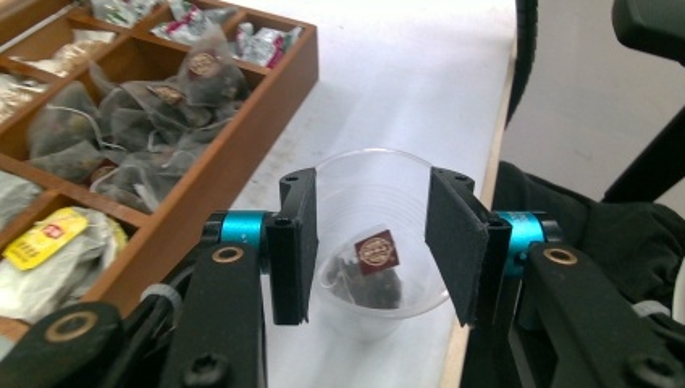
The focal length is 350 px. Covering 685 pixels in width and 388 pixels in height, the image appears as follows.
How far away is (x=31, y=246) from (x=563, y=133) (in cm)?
127.0

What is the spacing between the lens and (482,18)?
14.83 inches

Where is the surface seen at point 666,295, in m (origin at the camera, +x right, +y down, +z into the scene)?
(0.262, 0.082, 0.282)

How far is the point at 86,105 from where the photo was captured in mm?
231

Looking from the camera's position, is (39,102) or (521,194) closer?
(39,102)

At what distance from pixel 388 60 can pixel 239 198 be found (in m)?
0.195

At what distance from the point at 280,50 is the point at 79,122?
0.142 meters

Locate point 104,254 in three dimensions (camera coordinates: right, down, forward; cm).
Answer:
(-11.9, 3.0, 17.3)

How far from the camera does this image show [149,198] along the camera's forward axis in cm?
19.6

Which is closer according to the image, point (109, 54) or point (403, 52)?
point (109, 54)

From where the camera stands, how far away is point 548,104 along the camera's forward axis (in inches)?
45.68

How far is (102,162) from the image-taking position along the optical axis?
20.4 centimetres

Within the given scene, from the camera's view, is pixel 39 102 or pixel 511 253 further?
pixel 39 102

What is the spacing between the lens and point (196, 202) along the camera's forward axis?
0.660ft

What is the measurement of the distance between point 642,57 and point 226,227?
1746mm

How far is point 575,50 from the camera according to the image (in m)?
1.317

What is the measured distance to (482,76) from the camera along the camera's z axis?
1.058 feet

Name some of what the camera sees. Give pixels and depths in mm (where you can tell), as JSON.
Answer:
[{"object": "compartmented wooden tea box", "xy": [243, 152], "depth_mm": 231}, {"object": "clear plastic cup", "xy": [377, 243]}]
